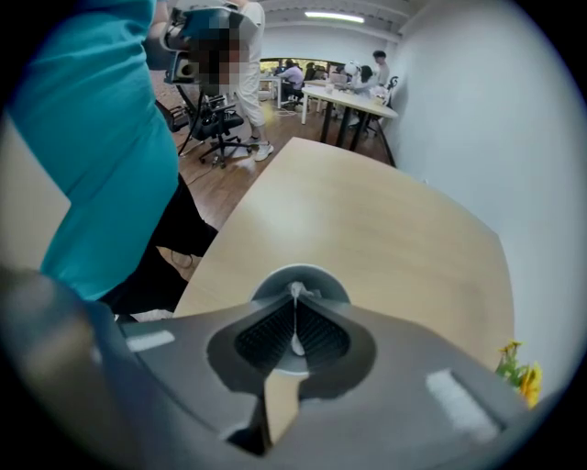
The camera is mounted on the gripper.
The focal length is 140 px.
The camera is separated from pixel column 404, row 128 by 139.5 cm.
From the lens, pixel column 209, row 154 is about 156.7 cm away.
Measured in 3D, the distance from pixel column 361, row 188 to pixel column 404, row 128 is 227.1 cm.
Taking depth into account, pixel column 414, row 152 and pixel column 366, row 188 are 170.5 cm apart.
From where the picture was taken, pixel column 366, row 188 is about 28.3 cm away.
